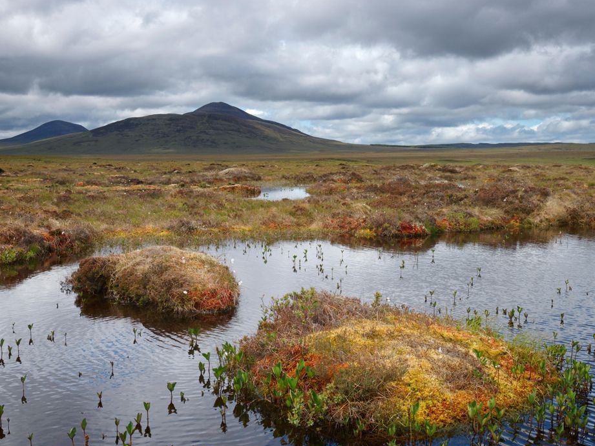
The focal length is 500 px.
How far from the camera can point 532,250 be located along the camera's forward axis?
2709 centimetres

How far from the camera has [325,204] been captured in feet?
137

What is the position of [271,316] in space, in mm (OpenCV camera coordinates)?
(-789, 2809, 14973)

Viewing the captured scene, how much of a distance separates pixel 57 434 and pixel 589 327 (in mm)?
14232

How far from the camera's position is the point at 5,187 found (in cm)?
5759

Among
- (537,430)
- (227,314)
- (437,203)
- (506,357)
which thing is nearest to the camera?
(537,430)

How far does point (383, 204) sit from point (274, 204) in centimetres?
928

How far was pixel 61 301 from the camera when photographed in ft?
60.3

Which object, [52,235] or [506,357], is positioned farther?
[52,235]

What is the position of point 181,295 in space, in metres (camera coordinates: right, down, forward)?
(-3.95, 2.49, 17.07)

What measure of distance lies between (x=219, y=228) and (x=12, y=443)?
24274 millimetres

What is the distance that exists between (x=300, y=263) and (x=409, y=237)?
10399mm

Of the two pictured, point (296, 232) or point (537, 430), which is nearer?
point (537, 430)

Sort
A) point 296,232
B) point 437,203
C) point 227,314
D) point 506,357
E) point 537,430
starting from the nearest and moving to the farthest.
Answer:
1. point 537,430
2. point 506,357
3. point 227,314
4. point 296,232
5. point 437,203

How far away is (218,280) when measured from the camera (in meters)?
18.1

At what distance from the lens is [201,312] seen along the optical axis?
55.0 ft

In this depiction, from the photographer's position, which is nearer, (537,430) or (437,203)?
(537,430)

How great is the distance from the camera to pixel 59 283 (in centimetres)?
2053

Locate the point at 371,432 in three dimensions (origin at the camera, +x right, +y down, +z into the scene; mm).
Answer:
(1392, 3963, 9371)

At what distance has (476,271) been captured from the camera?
870 inches

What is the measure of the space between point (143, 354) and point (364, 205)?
89.6ft

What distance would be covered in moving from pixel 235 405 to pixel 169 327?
556 cm

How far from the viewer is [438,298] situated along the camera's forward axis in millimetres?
17925
